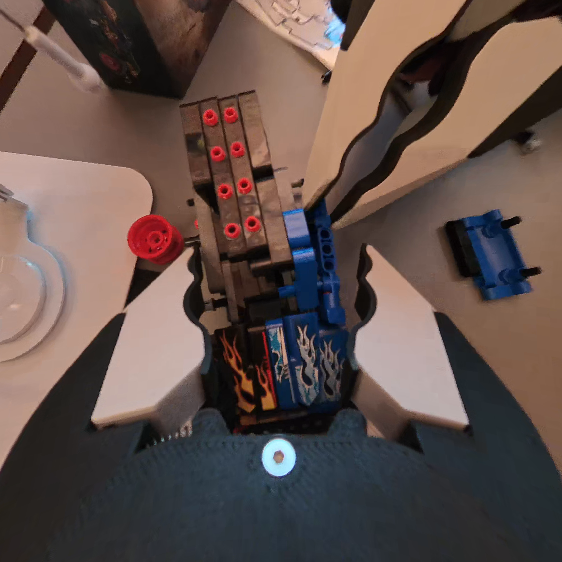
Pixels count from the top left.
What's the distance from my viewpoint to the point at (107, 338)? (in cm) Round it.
I'd estimate 8 cm.

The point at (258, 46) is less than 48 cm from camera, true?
Yes

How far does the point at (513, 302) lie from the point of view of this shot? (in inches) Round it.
Roughly 7 in from the viewpoint.

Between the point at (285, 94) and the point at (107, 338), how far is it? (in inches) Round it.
Roughly 9 in in a straight line.

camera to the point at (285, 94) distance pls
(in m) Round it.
I'd estimate 0.21 m.

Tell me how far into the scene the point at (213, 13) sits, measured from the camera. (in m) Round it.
Its depth is about 0.21 m.

